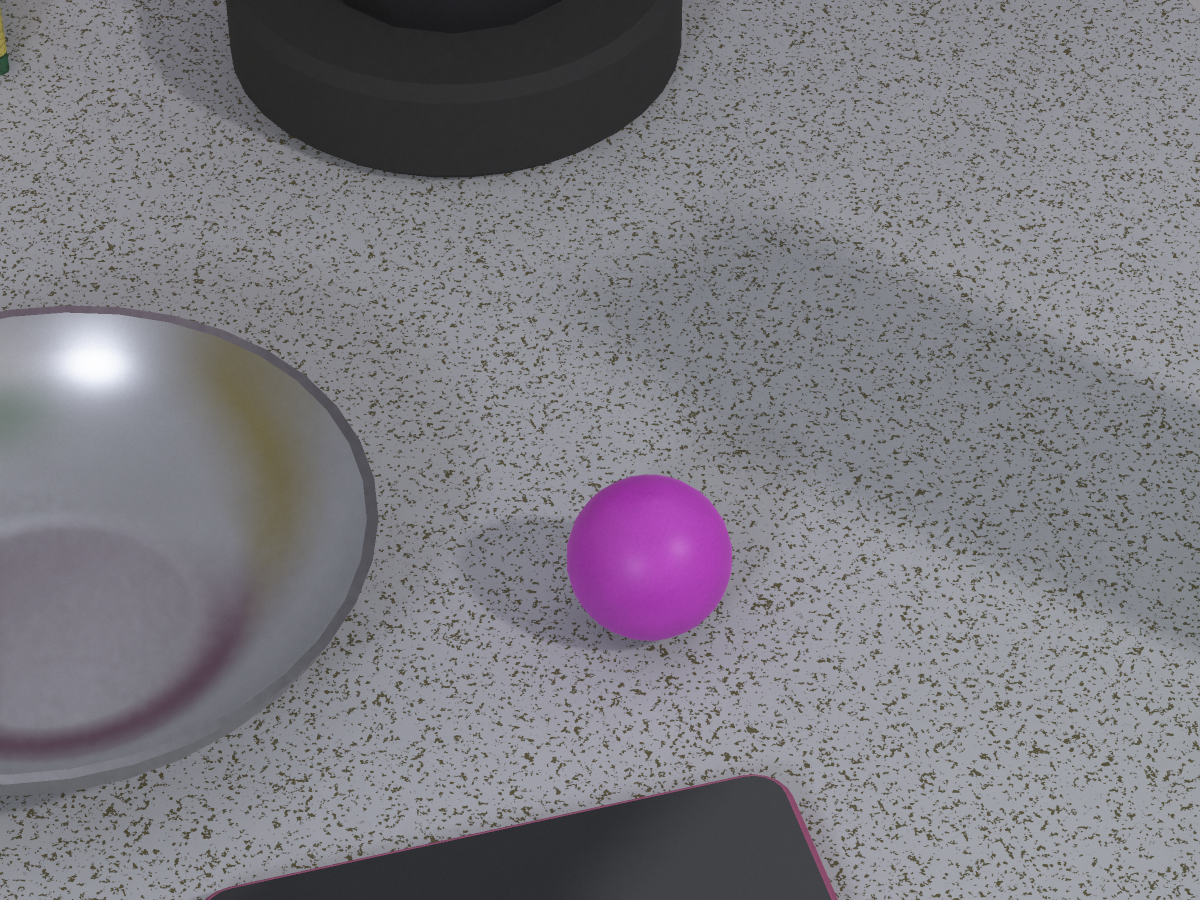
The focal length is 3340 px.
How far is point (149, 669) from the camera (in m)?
0.857
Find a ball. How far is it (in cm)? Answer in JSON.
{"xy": [649, 557], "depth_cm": 84.0}
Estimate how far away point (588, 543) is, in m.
0.848
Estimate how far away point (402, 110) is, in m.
0.989
